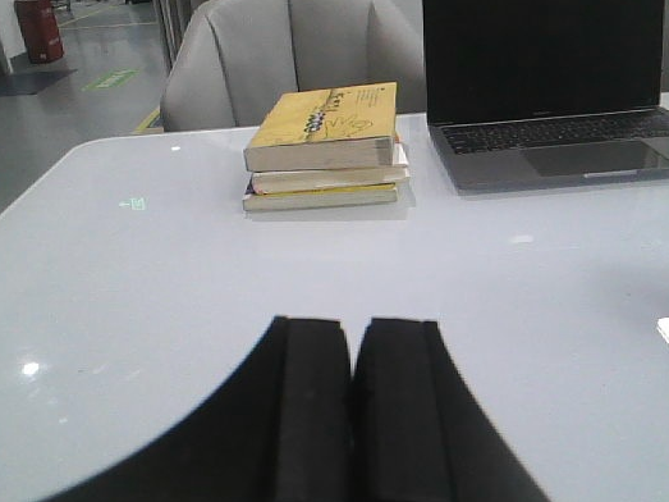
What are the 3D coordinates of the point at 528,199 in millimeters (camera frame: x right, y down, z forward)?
(188, -50, 601)

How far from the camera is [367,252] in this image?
534 mm

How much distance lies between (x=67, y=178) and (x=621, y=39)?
2.300ft

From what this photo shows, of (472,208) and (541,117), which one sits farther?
(541,117)

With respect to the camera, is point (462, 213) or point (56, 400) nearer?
point (56, 400)

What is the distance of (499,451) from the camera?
82 mm

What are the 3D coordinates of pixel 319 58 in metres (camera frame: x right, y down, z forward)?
(-0.028, -0.352, 1.134)

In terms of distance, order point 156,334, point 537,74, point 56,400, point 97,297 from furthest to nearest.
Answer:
point 537,74 → point 97,297 → point 156,334 → point 56,400

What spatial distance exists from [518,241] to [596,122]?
31.9 centimetres

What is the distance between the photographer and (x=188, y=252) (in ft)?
1.848

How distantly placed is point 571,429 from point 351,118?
1.345 ft

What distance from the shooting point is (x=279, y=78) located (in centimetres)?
114.1

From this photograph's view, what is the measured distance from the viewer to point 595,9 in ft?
2.485

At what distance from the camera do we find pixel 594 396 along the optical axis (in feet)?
1.180

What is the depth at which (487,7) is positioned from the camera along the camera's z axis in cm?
75.6

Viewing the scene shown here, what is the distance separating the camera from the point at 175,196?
26.85 inches

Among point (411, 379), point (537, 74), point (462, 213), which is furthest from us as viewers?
point (537, 74)

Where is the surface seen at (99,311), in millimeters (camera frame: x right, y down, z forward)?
(-178, 46, 487)

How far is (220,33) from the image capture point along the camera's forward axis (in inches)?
43.21

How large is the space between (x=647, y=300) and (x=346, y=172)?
11.63 inches

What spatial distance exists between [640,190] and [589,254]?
147 millimetres

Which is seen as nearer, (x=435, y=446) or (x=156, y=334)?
(x=435, y=446)

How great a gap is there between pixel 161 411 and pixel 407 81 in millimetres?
822
